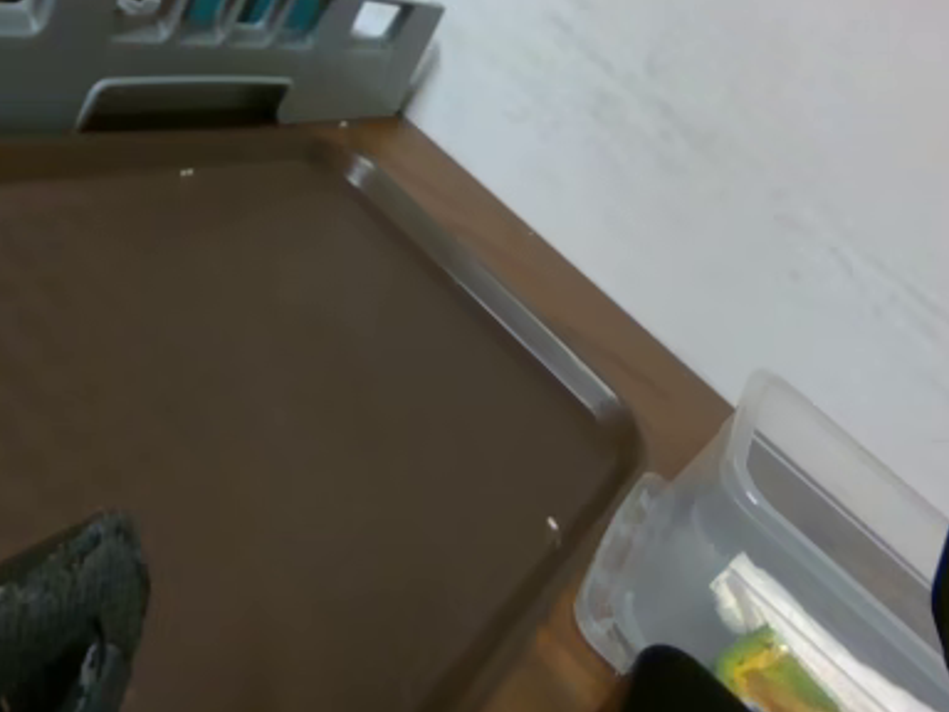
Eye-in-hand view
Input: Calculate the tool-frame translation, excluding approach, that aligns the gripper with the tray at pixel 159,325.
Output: 15.3 cm left, 7.7 cm down
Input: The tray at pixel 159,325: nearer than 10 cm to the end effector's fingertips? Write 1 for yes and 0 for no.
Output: 0
